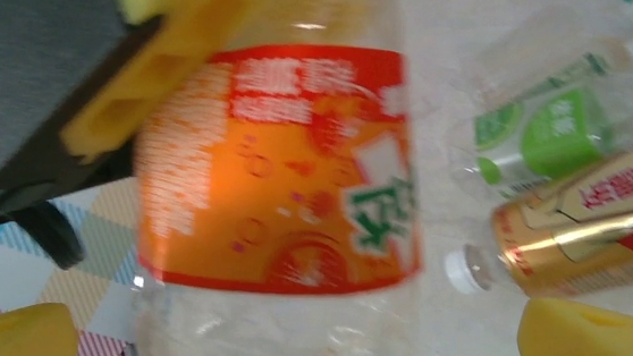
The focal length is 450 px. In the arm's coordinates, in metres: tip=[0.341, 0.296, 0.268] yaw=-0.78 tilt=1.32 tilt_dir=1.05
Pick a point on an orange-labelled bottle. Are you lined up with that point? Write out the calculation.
Orange-labelled bottle: at (277, 166)
Going straight down, the gripper lands at: (295, 323)
Offset right in the picture ≈ 0.026 m, after correcting for the viewing angle (in raw pixels, the point is left of the landing spot)
Offset up in the picture ≈ 0.009 m
Picture right, in the arm's axes = (cos(yaw), sin(yaw)) = (cos(-0.78), sin(-0.78)) = (0.711, -0.703)
Picture up, in the arm's axes = (-sin(yaw), cos(yaw)) = (0.703, 0.711)
Move = offset right · picture right + offset up · picture up = 0.026 · (0.711, -0.703) + 0.009 · (0.703, 0.711) = (0.025, -0.012) m
Target = tip + move = (0.341, 0.296) + (0.025, -0.012) = (0.366, 0.284) m
Length of the move = √(0.025² + (-0.012)²) = 0.028 m
Lined up (within 0.02 m)? 0.028 ≥ 0.02, so no
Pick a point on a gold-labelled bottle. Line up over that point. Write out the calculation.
Gold-labelled bottle: at (583, 222)
Going straight down, the gripper lands at: (295, 323)
Offset right in the picture ≈ 0.033 m
Offset up in the picture ≈ 0.099 m
Picture right, in the arm's axes = (cos(yaw), sin(yaw)) = (cos(-0.78), sin(-0.78)) = (0.711, -0.703)
Picture up, in the arm's axes = (-sin(yaw), cos(yaw)) = (0.703, 0.711)
Move = offset right · picture right + offset up · picture up = 0.033 · (0.711, -0.703) + 0.099 · (0.703, 0.711) = (0.093, 0.047) m
Target = tip + move = (0.341, 0.296) + (0.093, 0.047) = (0.434, 0.343) m
Length of the move = √(0.093² + 0.047²) = 0.104 m
Lined up to begin with (within 0.02 m)? 0.104 ≥ 0.02, so no
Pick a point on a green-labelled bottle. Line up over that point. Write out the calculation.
Green-labelled bottle: at (549, 137)
Going straight down, the gripper lands at: (295, 323)
Offset right in the picture ≈ 0.039 m
Offset up in the picture ≈ 0.165 m
Picture right, in the arm's axes = (cos(yaw), sin(yaw)) = (cos(-0.78), sin(-0.78)) = (0.711, -0.703)
Picture up, in the arm's axes = (-sin(yaw), cos(yaw)) = (0.703, 0.711)
Move = offset right · picture right + offset up · picture up = 0.039 · (0.711, -0.703) + 0.165 · (0.703, 0.711) = (0.144, 0.090) m
Target = tip + move = (0.341, 0.296) + (0.144, 0.090) = (0.485, 0.386) m
Length of the move = √(0.144² + 0.090²) = 0.170 m
Lined up to begin with (within 0.02 m)? 0.170 ≥ 0.02, so no
